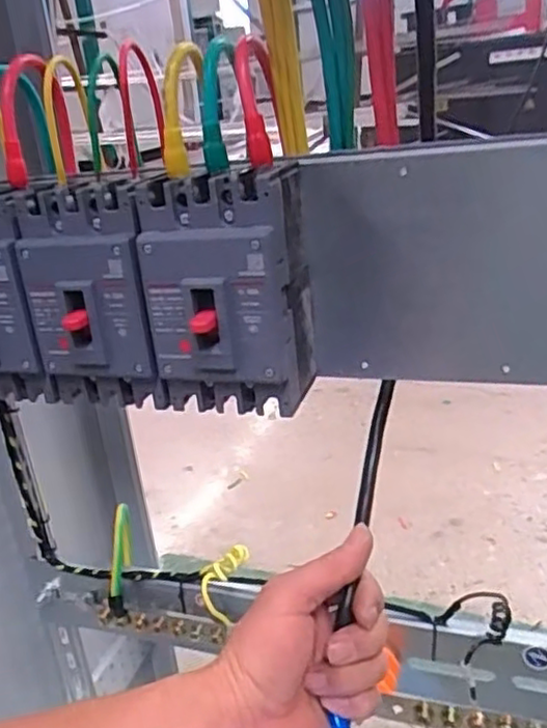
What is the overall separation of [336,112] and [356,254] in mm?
80

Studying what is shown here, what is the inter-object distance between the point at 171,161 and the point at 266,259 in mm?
86

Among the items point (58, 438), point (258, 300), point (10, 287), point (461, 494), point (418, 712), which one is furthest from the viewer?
point (461, 494)

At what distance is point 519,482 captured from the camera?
1387 millimetres

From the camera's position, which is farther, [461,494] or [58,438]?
[461,494]

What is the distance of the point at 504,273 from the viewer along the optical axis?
0.381 m

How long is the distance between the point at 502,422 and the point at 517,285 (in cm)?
134.7

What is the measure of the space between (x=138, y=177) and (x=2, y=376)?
16.3cm

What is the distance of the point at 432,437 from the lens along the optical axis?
1616mm

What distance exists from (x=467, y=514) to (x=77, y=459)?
2.709 ft

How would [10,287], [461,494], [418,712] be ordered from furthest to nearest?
[461,494] → [418,712] → [10,287]

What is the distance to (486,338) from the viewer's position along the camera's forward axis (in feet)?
1.299

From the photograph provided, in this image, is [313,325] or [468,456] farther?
[468,456]

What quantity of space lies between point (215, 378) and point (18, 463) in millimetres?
245

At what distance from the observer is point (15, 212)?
1.265ft

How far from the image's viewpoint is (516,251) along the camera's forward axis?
37.4 centimetres

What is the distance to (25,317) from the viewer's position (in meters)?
0.403

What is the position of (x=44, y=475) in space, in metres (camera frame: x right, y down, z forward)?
(-0.247, 0.120, 0.727)

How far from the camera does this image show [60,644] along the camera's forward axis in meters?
0.624

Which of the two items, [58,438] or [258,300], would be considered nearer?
[258,300]

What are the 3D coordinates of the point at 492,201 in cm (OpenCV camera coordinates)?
(11.1, -8.3, 36.3)

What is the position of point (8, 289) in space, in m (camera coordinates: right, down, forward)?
(-0.156, -0.044, 0.397)

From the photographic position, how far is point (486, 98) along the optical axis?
0.412 meters
